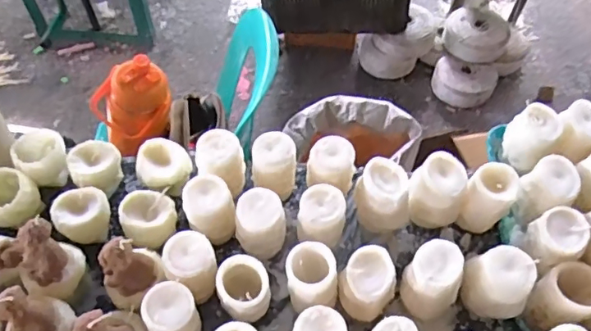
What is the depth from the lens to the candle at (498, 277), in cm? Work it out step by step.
Edge pixels: (462, 282), (535, 282)
Real span across the view ≈ 9.1 cm
Span in pixels = 535 − 462 = 73 px
Focal length ≈ 520 px
Depth = focal length × real span ÷ span in pixels = 520 × 9.1 ÷ 73 = 64.8 cm
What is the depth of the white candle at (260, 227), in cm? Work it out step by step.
Edge pixels: (260, 187), (260, 259)
Real span across the view ≈ 9.6 cm
Span in pixels = 259 − 187 = 72 px
Depth = focal length × real span ÷ span in pixels = 520 × 9.6 ÷ 72 = 69.3 cm
